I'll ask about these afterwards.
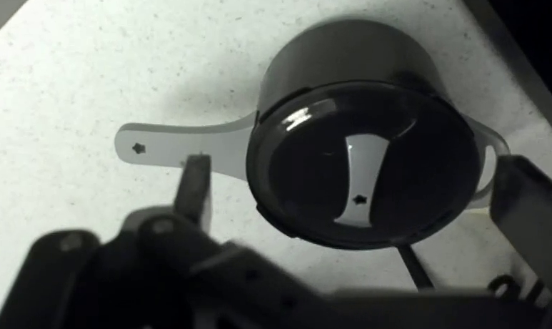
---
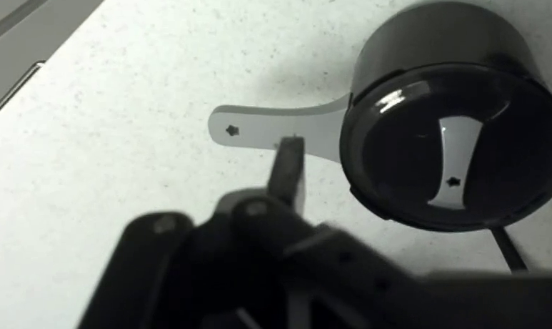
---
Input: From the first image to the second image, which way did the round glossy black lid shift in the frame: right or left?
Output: right
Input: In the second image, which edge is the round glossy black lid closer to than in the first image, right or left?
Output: right
